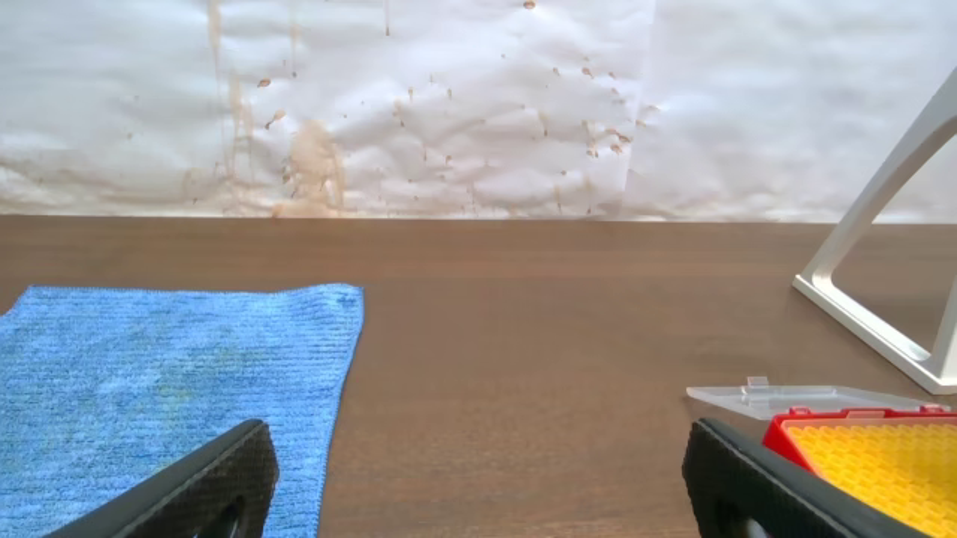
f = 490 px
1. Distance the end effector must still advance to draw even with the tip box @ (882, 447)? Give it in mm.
120 mm
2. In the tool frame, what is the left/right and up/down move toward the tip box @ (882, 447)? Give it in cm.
right by 20.2 cm, down by 11.4 cm
